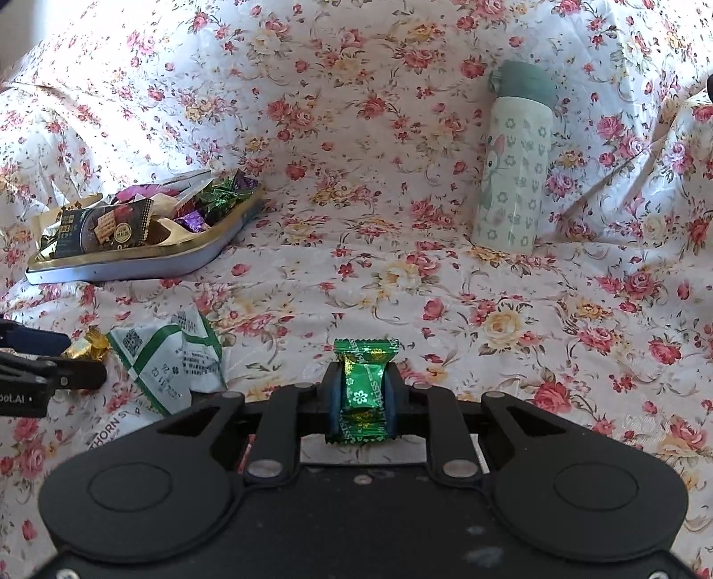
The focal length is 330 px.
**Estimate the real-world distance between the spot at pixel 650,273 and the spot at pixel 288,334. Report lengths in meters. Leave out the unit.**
0.278

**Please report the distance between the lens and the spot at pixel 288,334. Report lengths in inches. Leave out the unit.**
7.6

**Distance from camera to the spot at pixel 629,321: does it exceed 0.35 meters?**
No

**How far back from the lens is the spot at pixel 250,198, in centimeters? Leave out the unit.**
32.1

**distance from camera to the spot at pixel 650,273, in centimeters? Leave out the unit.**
19.3

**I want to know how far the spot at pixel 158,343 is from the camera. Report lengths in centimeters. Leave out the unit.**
13.8

